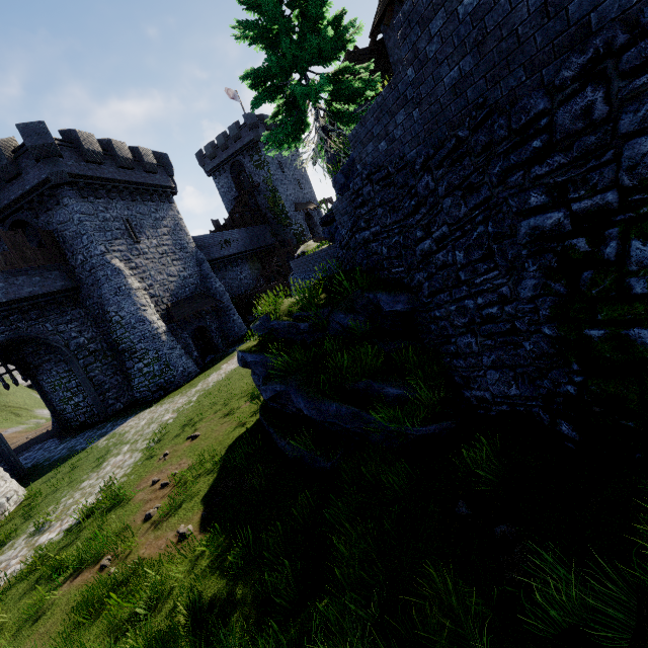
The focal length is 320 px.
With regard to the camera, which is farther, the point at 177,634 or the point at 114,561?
the point at 114,561

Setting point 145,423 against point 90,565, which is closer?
point 90,565

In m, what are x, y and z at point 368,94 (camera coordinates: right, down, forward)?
(1.72, -8.93, 12.62)

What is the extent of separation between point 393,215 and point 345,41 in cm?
775

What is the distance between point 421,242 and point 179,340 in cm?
2164

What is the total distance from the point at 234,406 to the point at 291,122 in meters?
11.5

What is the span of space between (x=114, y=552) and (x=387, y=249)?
9661 millimetres

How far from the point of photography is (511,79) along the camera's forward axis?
4043 millimetres

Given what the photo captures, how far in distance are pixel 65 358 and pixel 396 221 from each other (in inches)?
851

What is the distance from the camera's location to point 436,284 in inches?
256

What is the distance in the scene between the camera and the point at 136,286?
21.5m

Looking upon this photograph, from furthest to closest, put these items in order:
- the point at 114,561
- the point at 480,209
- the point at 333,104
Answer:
the point at 333,104, the point at 114,561, the point at 480,209

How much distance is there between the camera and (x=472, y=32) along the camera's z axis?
4262mm

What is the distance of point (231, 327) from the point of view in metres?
29.2

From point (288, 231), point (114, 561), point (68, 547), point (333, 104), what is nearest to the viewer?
point (114, 561)

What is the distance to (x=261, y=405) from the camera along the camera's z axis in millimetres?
11555

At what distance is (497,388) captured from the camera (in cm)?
543

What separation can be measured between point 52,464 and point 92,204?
50.3ft

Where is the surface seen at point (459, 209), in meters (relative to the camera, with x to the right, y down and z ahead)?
(2.29, -1.95, 5.50)

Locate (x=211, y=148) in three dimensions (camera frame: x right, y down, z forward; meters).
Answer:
(-15.35, -23.89, 44.06)

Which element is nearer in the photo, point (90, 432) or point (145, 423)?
point (145, 423)

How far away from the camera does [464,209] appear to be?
17.6ft

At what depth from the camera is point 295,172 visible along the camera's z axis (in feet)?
155
